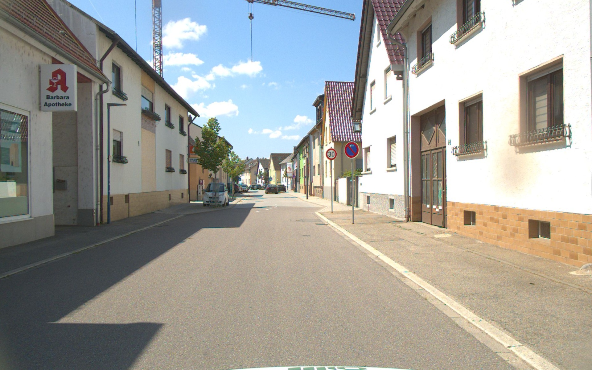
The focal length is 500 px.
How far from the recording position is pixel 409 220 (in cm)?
1791

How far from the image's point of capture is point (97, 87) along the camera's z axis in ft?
61.0

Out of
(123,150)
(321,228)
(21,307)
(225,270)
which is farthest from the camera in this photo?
(123,150)

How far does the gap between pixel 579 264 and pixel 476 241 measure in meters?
3.77

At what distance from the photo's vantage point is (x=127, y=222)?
1997cm

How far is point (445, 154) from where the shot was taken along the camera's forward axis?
1523 cm

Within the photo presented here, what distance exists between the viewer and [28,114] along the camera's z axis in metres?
13.3

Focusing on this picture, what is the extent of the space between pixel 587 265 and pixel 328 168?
124 ft

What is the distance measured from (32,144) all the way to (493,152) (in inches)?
467

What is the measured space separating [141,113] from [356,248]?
16.7 meters

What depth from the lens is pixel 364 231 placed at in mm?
15898

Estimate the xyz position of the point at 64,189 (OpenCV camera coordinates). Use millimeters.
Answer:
(-8654, 267, 18245)

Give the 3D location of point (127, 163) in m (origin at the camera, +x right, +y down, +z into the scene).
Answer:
(-7.82, -0.79, 22.45)

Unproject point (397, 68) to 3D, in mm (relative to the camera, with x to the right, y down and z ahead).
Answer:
(3525, -3930, 18164)

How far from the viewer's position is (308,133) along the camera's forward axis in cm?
5724

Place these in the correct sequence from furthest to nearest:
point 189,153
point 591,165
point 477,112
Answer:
point 189,153
point 477,112
point 591,165

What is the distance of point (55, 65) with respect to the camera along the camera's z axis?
13.9m

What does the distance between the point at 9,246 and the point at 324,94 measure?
3665 cm

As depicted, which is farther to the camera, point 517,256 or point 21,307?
point 517,256

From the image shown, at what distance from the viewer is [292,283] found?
7.65 metres

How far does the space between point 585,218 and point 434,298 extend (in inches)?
130

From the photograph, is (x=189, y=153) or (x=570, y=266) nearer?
(x=570, y=266)
